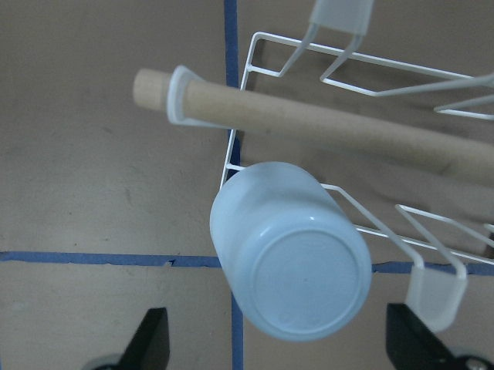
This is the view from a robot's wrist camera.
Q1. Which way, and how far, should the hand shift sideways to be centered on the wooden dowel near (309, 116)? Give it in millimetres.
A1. Something like 8 mm to the right.

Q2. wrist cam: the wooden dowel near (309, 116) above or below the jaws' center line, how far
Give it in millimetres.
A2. Looks like 85 mm up.

